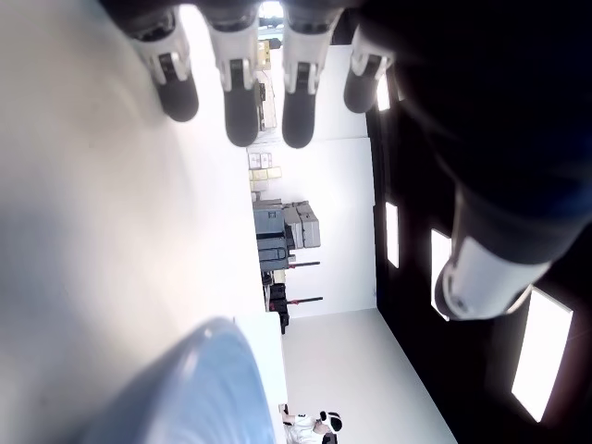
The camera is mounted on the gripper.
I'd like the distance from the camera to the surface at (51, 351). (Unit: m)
0.052 meters.
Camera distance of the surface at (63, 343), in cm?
5.7 centimeters.
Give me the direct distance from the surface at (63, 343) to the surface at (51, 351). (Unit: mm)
4 millimeters.
